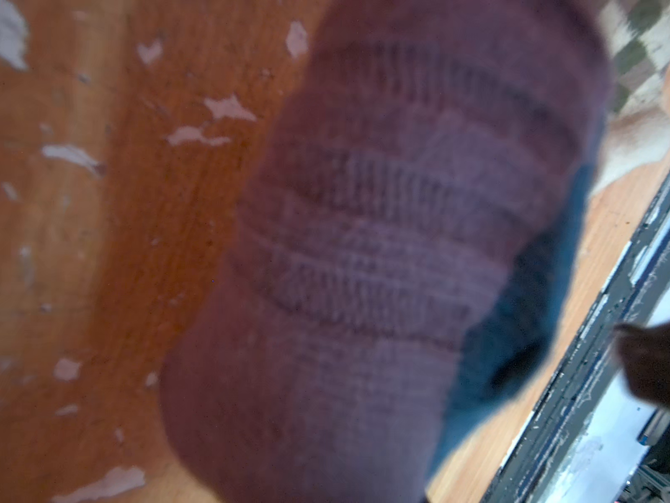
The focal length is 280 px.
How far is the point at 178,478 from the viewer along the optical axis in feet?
0.30

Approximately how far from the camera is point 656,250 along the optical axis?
7.93 inches

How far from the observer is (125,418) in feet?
0.26

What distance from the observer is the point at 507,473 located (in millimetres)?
215

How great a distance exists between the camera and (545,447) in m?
0.23

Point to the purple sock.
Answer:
(378, 260)

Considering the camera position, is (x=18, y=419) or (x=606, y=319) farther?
(x=606, y=319)

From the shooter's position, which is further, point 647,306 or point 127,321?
point 647,306

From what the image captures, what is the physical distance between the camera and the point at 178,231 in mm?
68

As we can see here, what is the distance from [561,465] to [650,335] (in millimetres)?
287

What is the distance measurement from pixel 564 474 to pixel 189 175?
40.0cm

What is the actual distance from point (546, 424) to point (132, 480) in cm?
27.2

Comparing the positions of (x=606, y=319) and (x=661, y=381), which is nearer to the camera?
(x=661, y=381)

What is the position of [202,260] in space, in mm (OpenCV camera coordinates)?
(-33, 2, 73)

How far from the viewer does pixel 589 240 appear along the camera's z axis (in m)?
0.15

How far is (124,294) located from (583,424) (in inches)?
14.18

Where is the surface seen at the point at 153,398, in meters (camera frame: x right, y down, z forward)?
(-0.048, 0.036, 0.079)

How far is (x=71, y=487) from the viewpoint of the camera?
79mm
